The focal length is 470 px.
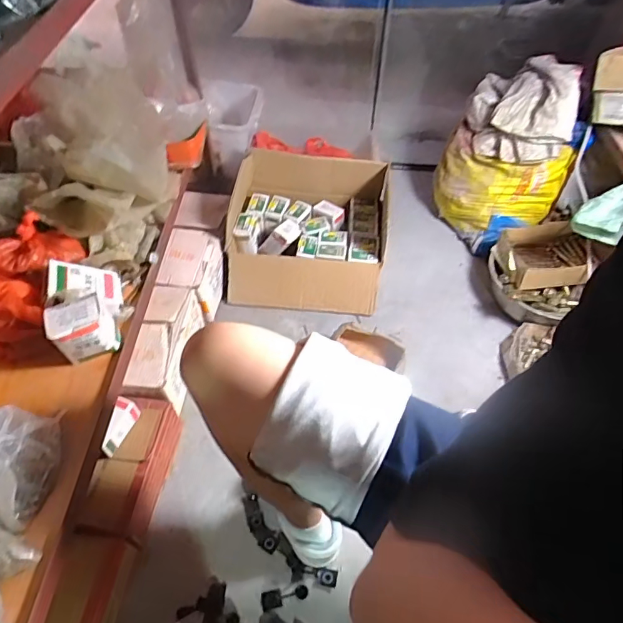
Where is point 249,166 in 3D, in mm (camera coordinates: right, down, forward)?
(-159, -374, 1218)

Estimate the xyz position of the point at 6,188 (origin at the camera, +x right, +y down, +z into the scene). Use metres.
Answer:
(-0.489, -0.197, 0.753)

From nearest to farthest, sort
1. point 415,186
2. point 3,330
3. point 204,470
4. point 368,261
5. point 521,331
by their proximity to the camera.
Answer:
point 3,330, point 204,470, point 521,331, point 368,261, point 415,186

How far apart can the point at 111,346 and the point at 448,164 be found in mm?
918

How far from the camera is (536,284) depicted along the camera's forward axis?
1021mm

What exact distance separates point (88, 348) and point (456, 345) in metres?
0.77

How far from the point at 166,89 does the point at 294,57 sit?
1044 millimetres

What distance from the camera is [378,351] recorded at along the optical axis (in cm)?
102.5

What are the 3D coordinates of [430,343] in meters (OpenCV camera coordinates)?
(0.274, 0.073, 1.092)

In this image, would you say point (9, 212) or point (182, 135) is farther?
point (182, 135)

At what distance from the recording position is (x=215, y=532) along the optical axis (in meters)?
0.84

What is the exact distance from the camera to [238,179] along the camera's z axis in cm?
126.0

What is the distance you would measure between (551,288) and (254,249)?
72.2cm

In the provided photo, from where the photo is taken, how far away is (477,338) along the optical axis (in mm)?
1091

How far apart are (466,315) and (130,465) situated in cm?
79.0

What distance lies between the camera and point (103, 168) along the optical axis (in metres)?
0.72

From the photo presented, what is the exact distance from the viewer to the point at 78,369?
69.6 centimetres

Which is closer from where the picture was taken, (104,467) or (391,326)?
(104,467)

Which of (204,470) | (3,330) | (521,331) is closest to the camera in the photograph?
(3,330)

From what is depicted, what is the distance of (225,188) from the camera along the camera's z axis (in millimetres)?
1352

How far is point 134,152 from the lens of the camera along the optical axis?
71.3 centimetres

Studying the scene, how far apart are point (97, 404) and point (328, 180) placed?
31.69 inches

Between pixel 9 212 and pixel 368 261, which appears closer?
pixel 9 212
